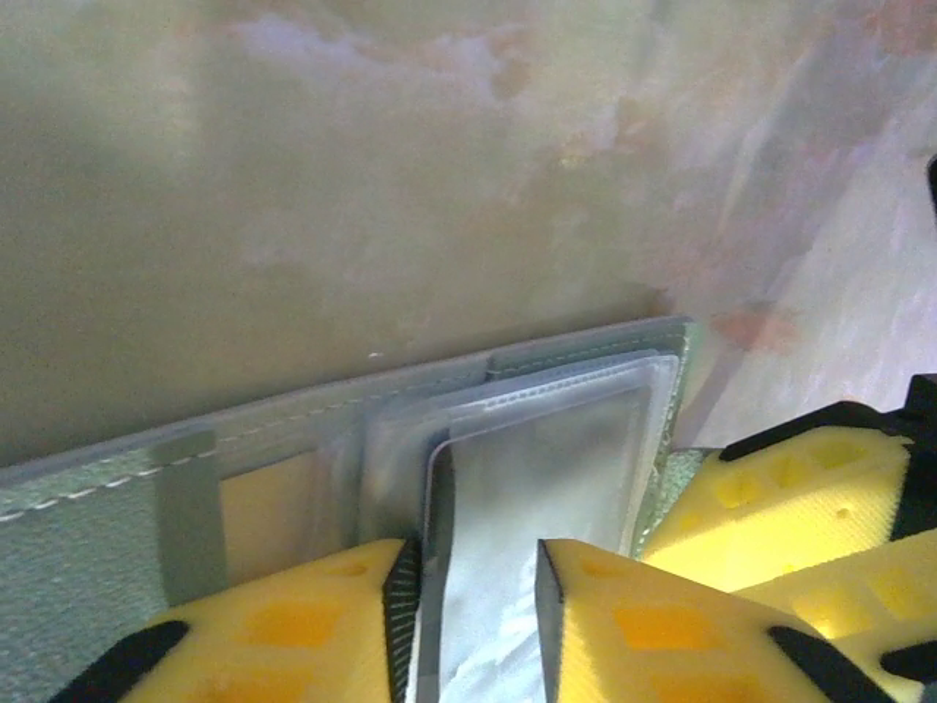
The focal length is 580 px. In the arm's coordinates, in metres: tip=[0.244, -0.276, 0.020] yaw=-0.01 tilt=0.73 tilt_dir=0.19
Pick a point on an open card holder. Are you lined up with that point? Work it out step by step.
Open card holder: at (88, 544)
Where the gripper would land if it went straight down: (467, 525)
Gap right in the image ≈ -0.050 m
Gap up in the image ≈ 0.018 m (as if seen from straight overhead; perspective puts the point's pixel below the landing spot)
Image right, in the arm's axes = (cos(yaw), sin(yaw)) = (cos(-0.01), sin(-0.01)) = (1.000, -0.010)
Image up, in the arm's axes = (-sin(yaw), cos(yaw)) = (0.010, 1.000)
Move = gap right * image right + gap up * image up = -0.050 * (1.000, -0.010) + 0.018 * (0.010, 1.000) = (-0.050, 0.018) m
Target = tip + move = (0.244, -0.276) + (-0.050, 0.018) = (0.194, -0.258) m
Length of the move = sqrt((-0.050)^2 + 0.018^2) = 0.053 m
Lined up (within 0.02 m)? 0.053 >= 0.02, so no
